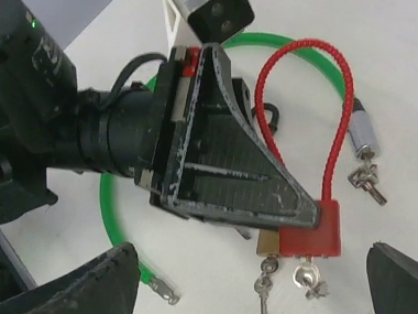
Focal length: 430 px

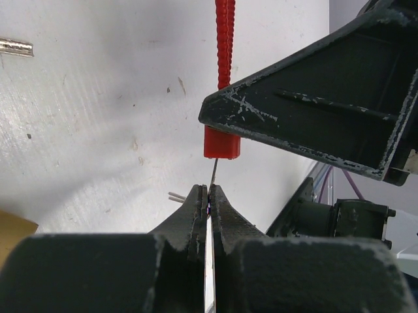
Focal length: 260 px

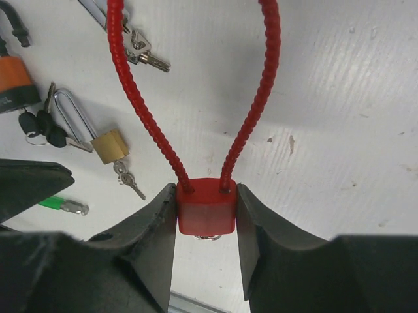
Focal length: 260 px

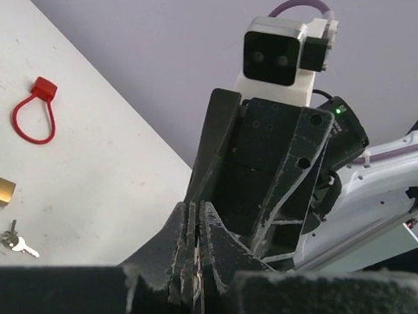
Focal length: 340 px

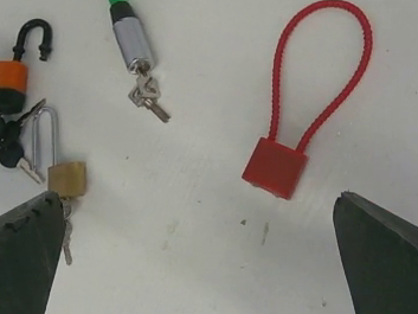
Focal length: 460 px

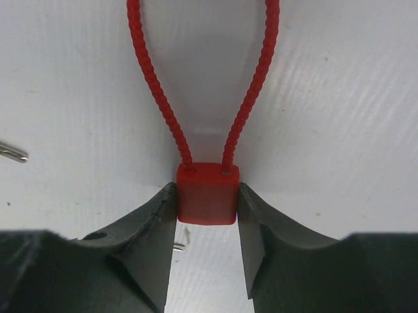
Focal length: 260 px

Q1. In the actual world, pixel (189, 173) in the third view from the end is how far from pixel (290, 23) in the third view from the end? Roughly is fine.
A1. Best guess: 55 cm.

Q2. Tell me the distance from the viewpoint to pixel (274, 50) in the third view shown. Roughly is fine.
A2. The depth is 9 cm.

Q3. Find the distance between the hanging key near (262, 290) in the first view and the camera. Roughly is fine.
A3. The depth is 34 cm.

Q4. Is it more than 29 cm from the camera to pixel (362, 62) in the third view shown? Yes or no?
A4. no

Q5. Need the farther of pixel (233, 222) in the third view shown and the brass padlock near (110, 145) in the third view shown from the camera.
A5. The brass padlock near (110, 145) in the third view shown is more distant.

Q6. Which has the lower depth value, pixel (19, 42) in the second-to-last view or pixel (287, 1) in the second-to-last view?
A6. Pixel (287, 1) in the second-to-last view.

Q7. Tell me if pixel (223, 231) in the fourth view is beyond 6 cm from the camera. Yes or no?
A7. yes

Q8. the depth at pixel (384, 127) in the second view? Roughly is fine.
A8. Its depth is about 10 cm.

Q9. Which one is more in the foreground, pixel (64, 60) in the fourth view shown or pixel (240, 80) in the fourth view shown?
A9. pixel (240, 80) in the fourth view shown

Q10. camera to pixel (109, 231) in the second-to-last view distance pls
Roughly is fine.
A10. 35 cm from the camera.

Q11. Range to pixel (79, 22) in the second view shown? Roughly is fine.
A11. It's roughly 14 cm from the lens.

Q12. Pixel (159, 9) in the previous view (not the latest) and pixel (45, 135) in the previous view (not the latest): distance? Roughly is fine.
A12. Around 14 cm.

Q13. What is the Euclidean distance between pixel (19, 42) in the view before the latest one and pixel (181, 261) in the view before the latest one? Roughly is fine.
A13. 23 cm or so.

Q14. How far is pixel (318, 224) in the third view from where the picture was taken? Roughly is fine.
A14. About 22 cm from the camera.

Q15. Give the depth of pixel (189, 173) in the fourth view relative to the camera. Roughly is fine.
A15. 77 cm.

